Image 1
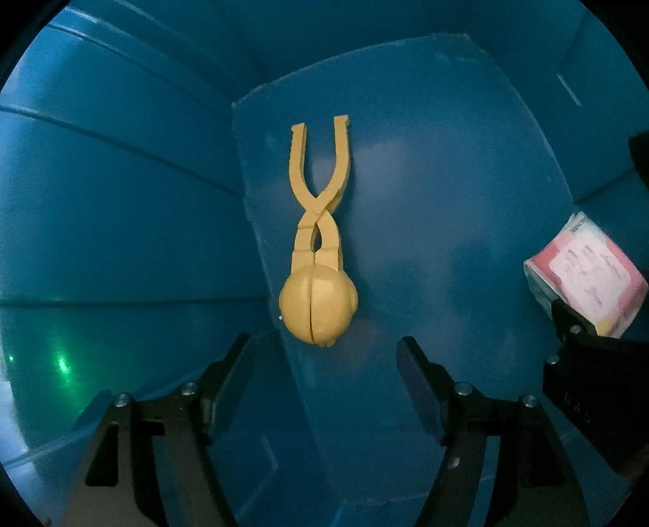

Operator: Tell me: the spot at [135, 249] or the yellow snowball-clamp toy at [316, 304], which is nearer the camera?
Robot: spot at [135, 249]
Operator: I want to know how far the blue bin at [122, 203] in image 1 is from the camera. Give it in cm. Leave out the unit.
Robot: 10.4
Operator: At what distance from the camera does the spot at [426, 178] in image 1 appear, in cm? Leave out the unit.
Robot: 18.1
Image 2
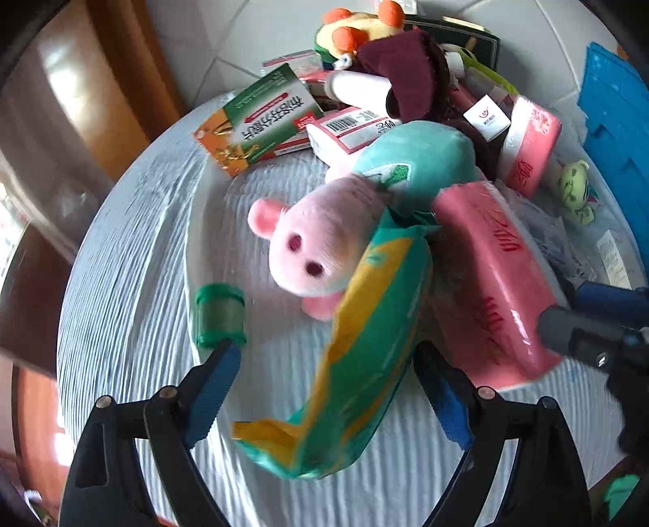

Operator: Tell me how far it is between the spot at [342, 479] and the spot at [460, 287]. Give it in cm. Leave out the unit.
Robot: 15.0
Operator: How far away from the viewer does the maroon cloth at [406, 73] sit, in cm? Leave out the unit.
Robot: 16.0
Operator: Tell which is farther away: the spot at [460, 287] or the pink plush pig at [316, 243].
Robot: spot at [460, 287]
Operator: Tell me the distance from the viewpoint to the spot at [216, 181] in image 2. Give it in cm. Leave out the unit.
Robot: 28.5
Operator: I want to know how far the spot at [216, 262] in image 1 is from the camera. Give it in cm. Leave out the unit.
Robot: 17.2
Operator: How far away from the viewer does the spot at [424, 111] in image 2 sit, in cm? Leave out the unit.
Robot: 17.6
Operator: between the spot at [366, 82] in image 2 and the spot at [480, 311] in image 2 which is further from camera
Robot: spot at [366, 82] in image 2
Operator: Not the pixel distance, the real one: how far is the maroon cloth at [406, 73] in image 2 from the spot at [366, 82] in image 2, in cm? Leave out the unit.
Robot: 5.9
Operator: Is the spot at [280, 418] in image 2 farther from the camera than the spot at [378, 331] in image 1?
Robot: No.
